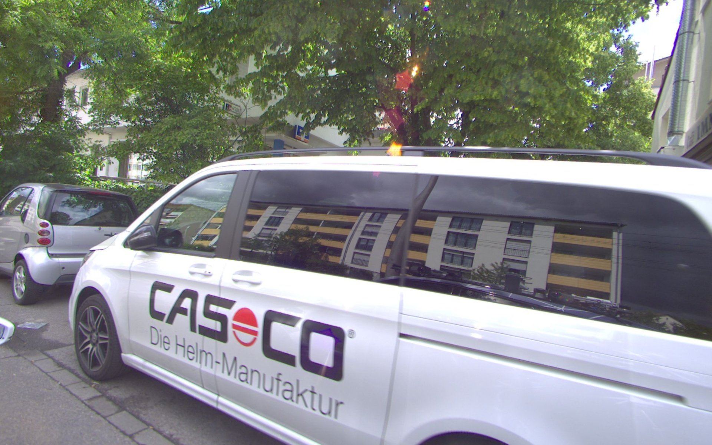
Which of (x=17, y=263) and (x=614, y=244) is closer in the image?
(x=614, y=244)

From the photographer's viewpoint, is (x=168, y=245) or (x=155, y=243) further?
(x=168, y=245)

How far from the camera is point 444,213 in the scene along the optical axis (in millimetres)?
1706

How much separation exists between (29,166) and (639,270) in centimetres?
1019

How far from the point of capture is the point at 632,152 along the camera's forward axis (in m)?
1.44

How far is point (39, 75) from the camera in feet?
19.2

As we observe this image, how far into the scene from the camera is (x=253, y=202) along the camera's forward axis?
221 cm

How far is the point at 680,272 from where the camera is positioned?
1245mm

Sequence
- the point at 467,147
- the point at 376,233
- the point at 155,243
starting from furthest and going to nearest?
the point at 155,243 > the point at 376,233 > the point at 467,147

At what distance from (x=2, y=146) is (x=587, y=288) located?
13.8m

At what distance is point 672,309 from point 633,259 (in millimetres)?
194

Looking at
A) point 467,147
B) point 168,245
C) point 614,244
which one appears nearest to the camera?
point 614,244

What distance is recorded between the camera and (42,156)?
8244 millimetres

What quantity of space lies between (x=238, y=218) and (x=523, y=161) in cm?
165

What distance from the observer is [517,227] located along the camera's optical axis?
1.50m

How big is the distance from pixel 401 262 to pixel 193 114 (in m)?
7.23

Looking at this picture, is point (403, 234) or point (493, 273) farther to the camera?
point (403, 234)

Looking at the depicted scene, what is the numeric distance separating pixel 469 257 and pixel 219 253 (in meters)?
1.54

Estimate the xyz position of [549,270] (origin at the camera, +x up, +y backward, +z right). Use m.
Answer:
(-0.14, -1.43, 0.75)

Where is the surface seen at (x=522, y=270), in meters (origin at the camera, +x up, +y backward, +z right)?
(-0.15, -1.45, 0.65)

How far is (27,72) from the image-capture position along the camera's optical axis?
5.98 metres

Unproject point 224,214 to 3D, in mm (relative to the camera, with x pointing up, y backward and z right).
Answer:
(117, -2440, -884)

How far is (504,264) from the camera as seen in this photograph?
1495 millimetres
